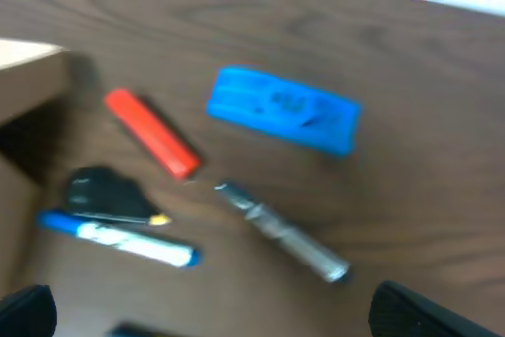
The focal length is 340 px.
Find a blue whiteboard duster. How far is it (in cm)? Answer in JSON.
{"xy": [270, 104], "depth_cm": 32.3}
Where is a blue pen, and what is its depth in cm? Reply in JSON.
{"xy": [173, 253], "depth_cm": 28.1}
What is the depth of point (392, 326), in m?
0.082
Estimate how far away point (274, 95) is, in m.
0.326
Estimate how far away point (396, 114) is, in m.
0.356
